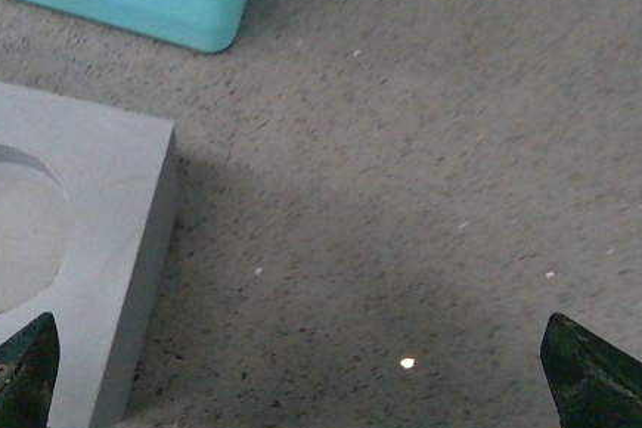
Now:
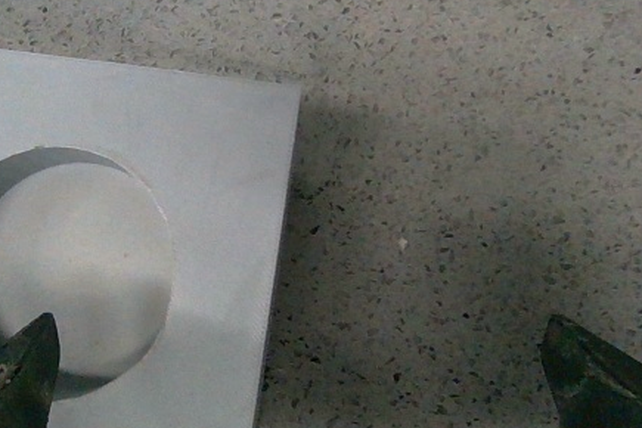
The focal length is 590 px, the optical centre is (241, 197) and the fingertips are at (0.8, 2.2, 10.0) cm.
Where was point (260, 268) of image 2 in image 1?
[128, 244]
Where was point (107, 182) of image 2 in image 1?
[27, 177]
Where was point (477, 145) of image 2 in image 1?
[321, 201]
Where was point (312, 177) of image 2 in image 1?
[192, 213]
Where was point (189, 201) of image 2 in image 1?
[86, 191]
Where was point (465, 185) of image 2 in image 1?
[310, 230]
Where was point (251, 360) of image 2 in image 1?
[112, 311]
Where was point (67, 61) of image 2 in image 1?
[12, 87]
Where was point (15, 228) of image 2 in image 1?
out of view
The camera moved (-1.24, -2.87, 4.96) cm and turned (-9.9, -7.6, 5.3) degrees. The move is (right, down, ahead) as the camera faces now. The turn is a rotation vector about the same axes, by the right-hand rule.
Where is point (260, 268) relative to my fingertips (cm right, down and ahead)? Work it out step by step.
Same point in image 1: (128, 244)
Lens distortion: small
Without the rotation = (128, 244) rotated by (9.9, 7.6, -5.3) degrees = (208, 148)
Disparity in y = 148 - 268 = -120 px
Pixels from centre = 148 - 197 = -49 px
Depth = (focal length × move down - pixels from centre × move ahead) / disparity = (590 × (-2.87) - (-49) × 4.96) / (-120) = (-1693.3 - (-243.04)) / (-120) = -1450.26 / (-120) = 12.1 cm
Right of the camera = (x - centre x) × depth / focal length = (260 - 241) × 12.1 / 590 = 0.4 cm
Down from the camera = (y - centre y) × depth / focal length = (268 - 197) × 12.1 / 590 = 1.5 cm
Offset = (right, down, depth) - fingertips = (0.4, 1.5, 12.1) - (0.8, 2.2, 10.0) = (-0.4, -0.7, 2.1) cm
Would closing now pinch that exact spot? no
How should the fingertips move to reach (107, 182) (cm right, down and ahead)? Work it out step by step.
Same point in image 1: (27, 177)
Lens distortion: small
Without the rotation = (27, 177) rotated by (9.9, 7.6, -5.3) degrees = (103, 92)
Disparity in y = 92 - 182 = -90 px
Pixels from centre = 92 - 197 = -105 px
Depth = (focal length × move down - pixels from centre × move ahead) / disparity = (590 × (-2.87) - (-105) × 4.96) / (-90) = (-1693.3 - (-520.8)) / (-90) = -1172.5 / (-90) = 13.0 cm
Right of the camera = (x - centre x) × depth / focal length = (107 - 241) × 13.0 / 590 = -3.0 cm
Down from the camera = (y - centre y) × depth / focal length = (182 - 197) × 13.0 / 590 = -0.3 cm
Offset = (right, down, depth) - fingertips = (-3.0, -0.3, 13.0) - (0.8, 2.2, 10.0) = (-3.8, -2.5, 3.0) cm
Would closing now pinch that exact spot? no
